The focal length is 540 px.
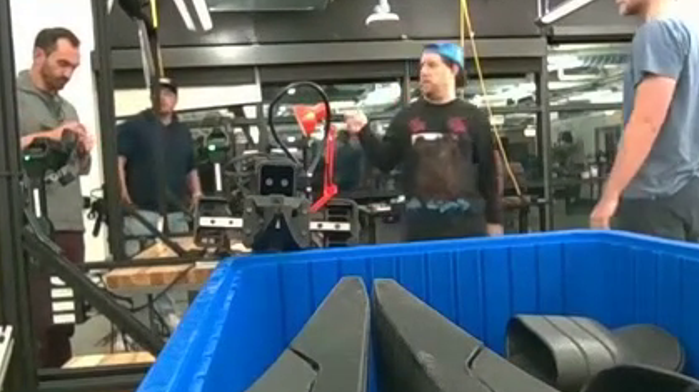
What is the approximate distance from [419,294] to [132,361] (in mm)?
490

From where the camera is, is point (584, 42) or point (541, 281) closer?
point (541, 281)

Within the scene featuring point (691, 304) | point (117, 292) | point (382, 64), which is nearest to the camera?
point (691, 304)

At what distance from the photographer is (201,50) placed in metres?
5.374

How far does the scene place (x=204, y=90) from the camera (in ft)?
17.722

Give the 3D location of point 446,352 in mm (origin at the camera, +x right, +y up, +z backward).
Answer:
(13, -21, -74)

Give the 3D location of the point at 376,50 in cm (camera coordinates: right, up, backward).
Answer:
(25.8, 142.6, -540.3)

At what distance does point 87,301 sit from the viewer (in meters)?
0.729

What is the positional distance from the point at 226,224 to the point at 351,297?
21.35 inches

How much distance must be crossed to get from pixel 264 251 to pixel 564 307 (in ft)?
1.126

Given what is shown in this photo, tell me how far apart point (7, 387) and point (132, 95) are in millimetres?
4939

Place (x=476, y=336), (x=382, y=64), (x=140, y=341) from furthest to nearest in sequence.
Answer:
(x=382, y=64), (x=140, y=341), (x=476, y=336)

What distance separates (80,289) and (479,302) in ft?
1.715

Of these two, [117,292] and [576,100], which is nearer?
[117,292]

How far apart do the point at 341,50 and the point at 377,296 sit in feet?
18.033

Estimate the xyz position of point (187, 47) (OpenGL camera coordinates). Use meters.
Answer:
(-1.610, 1.475, -5.375)

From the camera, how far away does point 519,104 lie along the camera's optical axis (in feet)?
17.924

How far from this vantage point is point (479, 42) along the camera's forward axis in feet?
17.849

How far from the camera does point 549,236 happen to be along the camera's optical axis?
2.079 ft

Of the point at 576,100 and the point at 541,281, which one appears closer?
the point at 541,281

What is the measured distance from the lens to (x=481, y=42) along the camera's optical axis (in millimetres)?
5441

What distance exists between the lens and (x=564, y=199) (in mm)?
5432

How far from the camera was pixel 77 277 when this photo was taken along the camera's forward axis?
0.721m
